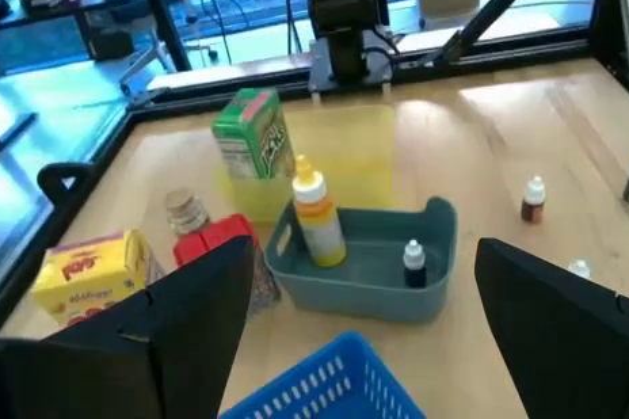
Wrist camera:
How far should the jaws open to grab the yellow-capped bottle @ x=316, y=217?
3.4 centimetres
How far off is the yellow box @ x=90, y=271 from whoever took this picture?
30.2 centimetres
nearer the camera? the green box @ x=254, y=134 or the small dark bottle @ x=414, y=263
The small dark bottle
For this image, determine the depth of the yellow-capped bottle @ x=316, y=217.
38.0 centimetres
